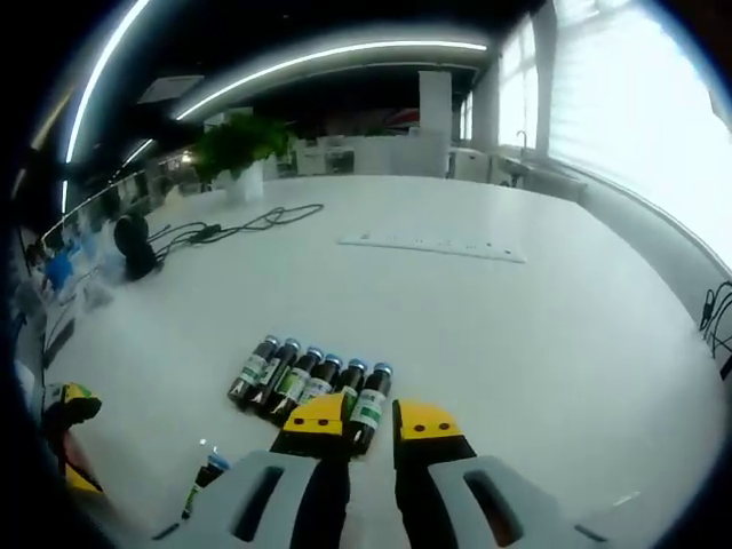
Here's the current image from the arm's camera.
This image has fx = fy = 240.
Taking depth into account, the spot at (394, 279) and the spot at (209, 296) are 247 mm apart.
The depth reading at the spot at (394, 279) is 288 mm.
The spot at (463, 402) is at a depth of 155 mm.
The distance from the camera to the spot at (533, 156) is 1731 mm.
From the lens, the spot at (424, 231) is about 403 mm away.
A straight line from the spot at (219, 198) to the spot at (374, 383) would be 1000 mm long.
